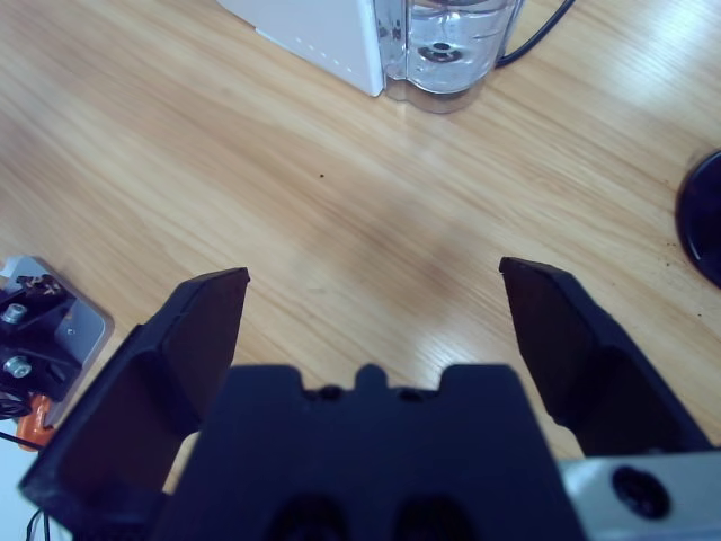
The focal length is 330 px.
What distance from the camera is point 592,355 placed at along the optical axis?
0.07 meters

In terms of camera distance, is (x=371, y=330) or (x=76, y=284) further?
(x=76, y=284)

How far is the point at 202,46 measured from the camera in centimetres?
28.8

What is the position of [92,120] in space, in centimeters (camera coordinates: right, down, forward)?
(-25.0, -15.0, 29.6)

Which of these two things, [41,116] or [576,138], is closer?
[576,138]

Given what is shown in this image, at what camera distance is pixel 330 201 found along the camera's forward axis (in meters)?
0.27

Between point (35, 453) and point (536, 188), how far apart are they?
1.543 feet

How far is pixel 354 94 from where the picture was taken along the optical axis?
0.884ft

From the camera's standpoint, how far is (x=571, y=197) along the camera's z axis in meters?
0.24

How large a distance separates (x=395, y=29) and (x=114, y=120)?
0.26m

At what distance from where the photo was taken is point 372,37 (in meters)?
0.21

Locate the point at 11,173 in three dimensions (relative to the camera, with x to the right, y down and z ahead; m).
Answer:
(-0.339, -0.108, 0.303)

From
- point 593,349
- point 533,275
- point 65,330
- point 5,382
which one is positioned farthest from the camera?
point 65,330

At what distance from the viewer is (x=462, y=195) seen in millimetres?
254

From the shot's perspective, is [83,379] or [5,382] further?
[83,379]

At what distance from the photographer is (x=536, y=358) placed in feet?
0.32

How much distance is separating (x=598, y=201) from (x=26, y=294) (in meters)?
0.44

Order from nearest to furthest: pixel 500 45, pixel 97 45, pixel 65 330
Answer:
pixel 500 45
pixel 65 330
pixel 97 45

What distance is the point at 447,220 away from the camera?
25.4 centimetres

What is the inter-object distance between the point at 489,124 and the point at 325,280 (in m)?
0.17

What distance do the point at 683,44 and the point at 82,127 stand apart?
505 millimetres

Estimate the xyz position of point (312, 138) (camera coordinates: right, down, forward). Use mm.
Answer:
(-46, -120, 271)
